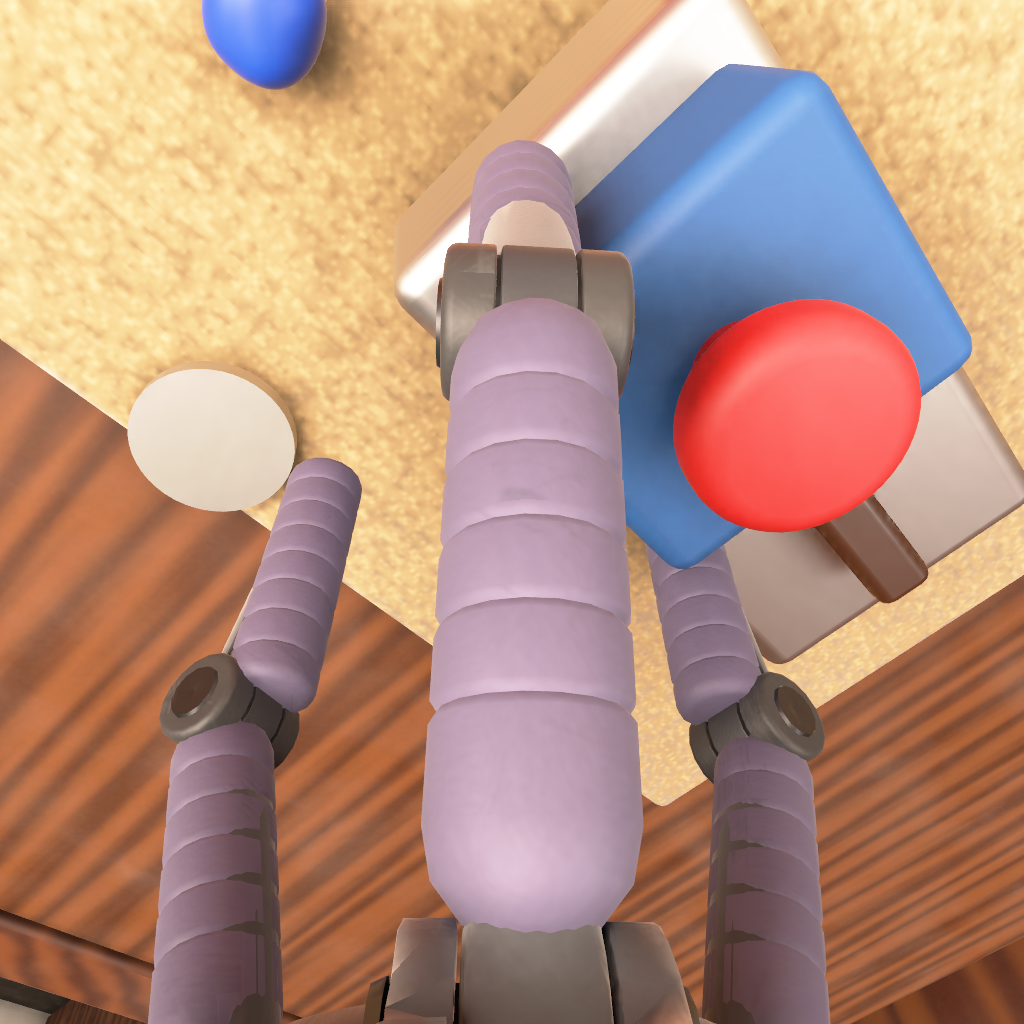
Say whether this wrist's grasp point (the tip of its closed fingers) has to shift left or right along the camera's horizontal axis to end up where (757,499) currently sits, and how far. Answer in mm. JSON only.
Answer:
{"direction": "right", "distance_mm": 30}

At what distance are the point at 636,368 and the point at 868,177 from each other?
0.04 metres

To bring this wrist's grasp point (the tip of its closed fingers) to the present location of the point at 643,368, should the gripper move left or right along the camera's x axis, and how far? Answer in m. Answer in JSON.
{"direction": "right", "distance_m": 0.019}

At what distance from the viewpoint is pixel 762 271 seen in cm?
9.8

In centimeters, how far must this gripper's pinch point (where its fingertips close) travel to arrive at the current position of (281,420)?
7.7

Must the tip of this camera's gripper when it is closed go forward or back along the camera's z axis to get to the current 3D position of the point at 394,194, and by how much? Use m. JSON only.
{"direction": "forward", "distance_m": 0.035}

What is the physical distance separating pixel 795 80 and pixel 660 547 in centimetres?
6.4

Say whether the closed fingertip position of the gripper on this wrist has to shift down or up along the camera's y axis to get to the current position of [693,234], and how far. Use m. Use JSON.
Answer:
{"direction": "up", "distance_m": 0.022}

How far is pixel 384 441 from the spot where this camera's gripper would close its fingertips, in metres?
0.07

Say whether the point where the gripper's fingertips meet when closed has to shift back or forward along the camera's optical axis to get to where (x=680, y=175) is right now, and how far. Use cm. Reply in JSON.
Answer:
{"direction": "back", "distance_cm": 3.6}

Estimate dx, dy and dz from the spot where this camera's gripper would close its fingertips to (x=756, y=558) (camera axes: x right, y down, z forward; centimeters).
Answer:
(5.3, 2.2, 3.5)

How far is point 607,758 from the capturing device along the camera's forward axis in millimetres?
45

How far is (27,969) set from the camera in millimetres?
308

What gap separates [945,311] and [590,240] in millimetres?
49

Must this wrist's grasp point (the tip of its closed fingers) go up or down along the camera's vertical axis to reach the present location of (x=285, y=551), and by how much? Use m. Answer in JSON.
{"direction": "down", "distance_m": 0.018}

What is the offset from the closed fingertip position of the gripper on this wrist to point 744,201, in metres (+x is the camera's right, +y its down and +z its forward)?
(0.029, -0.026, -0.037)

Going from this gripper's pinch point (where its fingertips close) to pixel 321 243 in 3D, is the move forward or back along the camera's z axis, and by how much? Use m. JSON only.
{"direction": "forward", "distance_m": 0.038}

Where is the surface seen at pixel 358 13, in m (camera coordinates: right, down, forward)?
(-0.029, -0.095, 0.148)

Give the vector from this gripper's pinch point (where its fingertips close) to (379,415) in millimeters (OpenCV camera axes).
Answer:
(-32, -12, 61)

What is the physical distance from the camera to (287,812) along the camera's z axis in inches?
11.24
